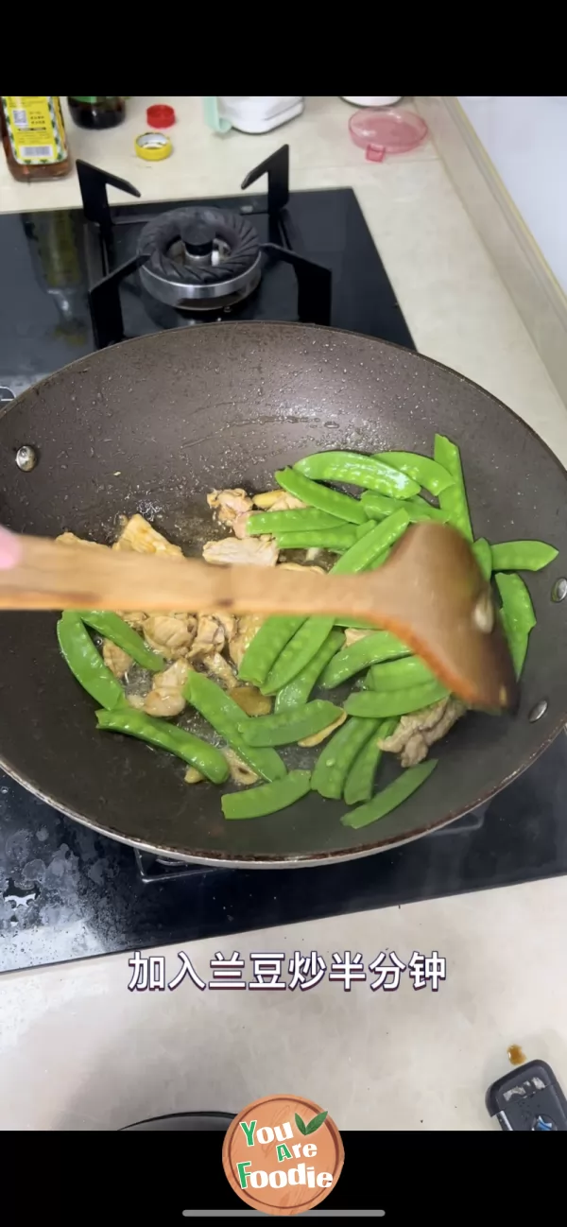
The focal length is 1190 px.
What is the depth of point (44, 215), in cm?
121.1
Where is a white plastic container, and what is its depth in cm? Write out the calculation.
Location: (249, 112)
Endpoints: (205, 114), (302, 110)
Apparent size = √((302 − 205)² + (114 − 110)²) = 97 px
Physical size ≈ 10.5 cm
Depth = focal length × physical size / apparent size = 1190 × 10.5 / 97 = 128.8 cm
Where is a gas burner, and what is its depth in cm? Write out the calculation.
Location: (199, 258)
Endpoints: (139, 255), (259, 262)
Apparent size = √((259 − 139)² + (262 − 255)²) = 120 px
Physical size ≈ 11.1 cm
Depth = focal length × physical size / apparent size = 1190 × 11.1 / 120 = 110.1 cm
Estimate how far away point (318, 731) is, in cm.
85.9
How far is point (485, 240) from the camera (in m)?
1.222
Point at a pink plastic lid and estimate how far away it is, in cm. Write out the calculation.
Location: (386, 131)
Endpoints: (350, 132), (426, 130)
Apparent size = √((426 − 350)² + (132 − 130)²) = 76 px
Physical size ≈ 8.5 cm
Depth = focal length × physical size / apparent size = 1190 × 8.5 / 76 = 133.1 cm
